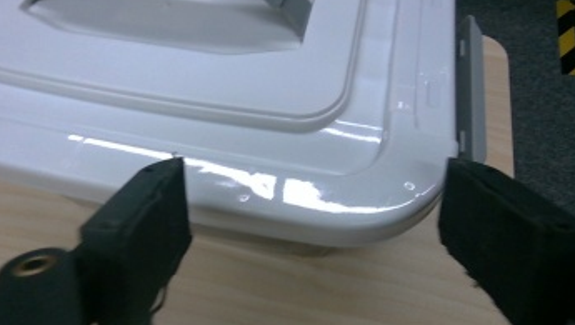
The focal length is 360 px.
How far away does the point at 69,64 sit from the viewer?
0.14 m

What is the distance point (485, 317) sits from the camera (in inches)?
8.46

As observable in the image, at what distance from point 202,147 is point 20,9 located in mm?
117

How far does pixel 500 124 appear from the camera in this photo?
0.28m

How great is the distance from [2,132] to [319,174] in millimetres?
115

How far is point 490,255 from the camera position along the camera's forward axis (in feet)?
0.25

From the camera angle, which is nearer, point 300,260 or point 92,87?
point 92,87

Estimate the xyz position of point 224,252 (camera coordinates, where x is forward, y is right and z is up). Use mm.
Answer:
(236, -41, -58)

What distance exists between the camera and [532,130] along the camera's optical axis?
3.198ft

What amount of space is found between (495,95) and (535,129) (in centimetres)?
85.5

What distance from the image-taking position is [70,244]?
0.787 ft

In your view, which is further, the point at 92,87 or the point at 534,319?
the point at 92,87

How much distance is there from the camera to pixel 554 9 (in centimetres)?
117.3

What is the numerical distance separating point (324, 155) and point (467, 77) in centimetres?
7.2

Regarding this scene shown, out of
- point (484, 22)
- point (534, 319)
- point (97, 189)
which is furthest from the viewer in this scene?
point (484, 22)

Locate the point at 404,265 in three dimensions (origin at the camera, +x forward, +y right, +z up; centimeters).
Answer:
(23.0, 7.3, -6.5)

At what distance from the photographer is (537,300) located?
6.7 cm

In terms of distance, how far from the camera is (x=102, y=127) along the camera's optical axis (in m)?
0.13

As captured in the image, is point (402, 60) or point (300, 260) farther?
point (300, 260)

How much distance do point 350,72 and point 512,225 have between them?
0.09 metres

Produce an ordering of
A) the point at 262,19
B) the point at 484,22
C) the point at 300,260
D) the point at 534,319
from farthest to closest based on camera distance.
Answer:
the point at 484,22
the point at 300,260
the point at 262,19
the point at 534,319

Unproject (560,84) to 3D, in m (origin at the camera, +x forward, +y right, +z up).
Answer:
(1.041, 0.788, 0.226)
